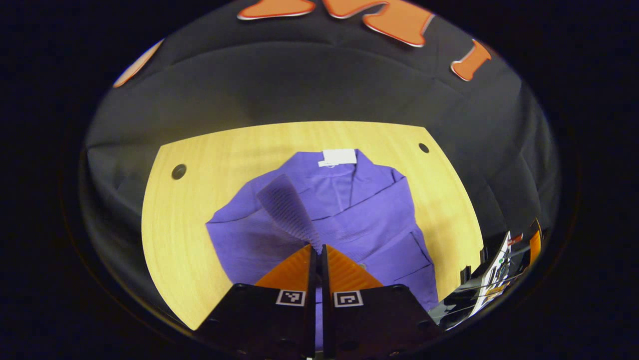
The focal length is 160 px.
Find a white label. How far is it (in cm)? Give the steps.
Position in the image: (338, 156)
Opposite edges: (323, 158), (356, 156)
Size in the image = sqrt((356 - 323)^2 + (158 - 156)^2) = 33 px
Actual size: about 9.1 cm
Distance from the camera = focal length * actual size / size in the image = 160 * 9.1 / 33 = 44.1 cm
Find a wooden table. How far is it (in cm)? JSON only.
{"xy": [199, 165], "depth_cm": 35.7}
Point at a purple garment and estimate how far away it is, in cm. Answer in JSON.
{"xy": [350, 215], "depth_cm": 33.8}
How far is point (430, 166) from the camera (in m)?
0.472
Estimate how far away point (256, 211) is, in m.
0.313
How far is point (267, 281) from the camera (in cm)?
8.0
